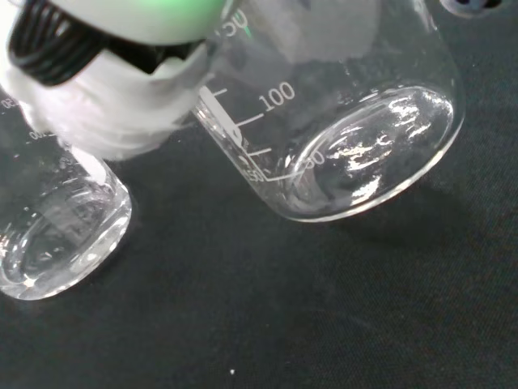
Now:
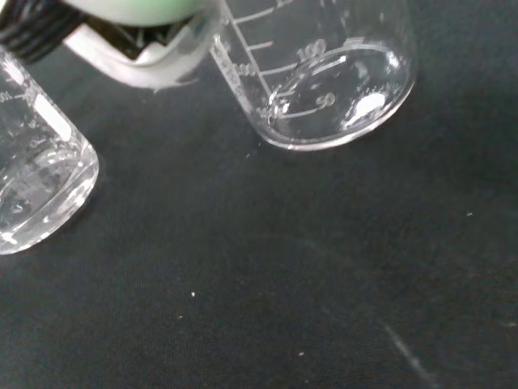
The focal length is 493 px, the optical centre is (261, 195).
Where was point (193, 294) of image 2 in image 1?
[231, 371]
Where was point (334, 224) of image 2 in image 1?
[393, 304]
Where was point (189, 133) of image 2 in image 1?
[228, 180]
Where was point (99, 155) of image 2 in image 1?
[132, 197]
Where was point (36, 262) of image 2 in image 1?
[61, 313]
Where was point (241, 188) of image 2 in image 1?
[285, 249]
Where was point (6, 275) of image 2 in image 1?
[28, 324]
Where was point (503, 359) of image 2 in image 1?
out of view
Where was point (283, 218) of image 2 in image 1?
[333, 289]
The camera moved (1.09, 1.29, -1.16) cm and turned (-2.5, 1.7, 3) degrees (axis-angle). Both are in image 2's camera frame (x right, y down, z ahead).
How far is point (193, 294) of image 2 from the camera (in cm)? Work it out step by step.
Match in image 1: (231, 371)
Lens distortion: small
Without the rotation = (231, 371) rotated by (2.5, -1.7, -3) degrees = (225, 349)
Shift in y = 349 - 294 = 55 px
Pixels from centre = 349 - 195 = 154 px
Depth = (focal length · move down - pixels from centre · move ahead) / shift = (493 · 1.29 - 154 · (-1.16)) / 55 = (635.97 - (-178.64)) / 55 = 814.61 / 55 = 14.8 cm
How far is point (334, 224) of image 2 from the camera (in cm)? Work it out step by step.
Match in image 1: (393, 304)
Lens distortion: small
Without the rotation = (393, 304) rotated by (2.5, -1.7, -3) degrees = (381, 274)
Shift in y = 274 - 224 = 50 px
Pixels from centre = 274 - 195 = 79 px
Depth = (focal length · move down - pixels from centre · move ahead) / shift = (493 · 1.29 - 79 · (-1.16)) / 50 = (635.97 - (-91.64)) / 50 = 727.61 / 50 = 14.6 cm
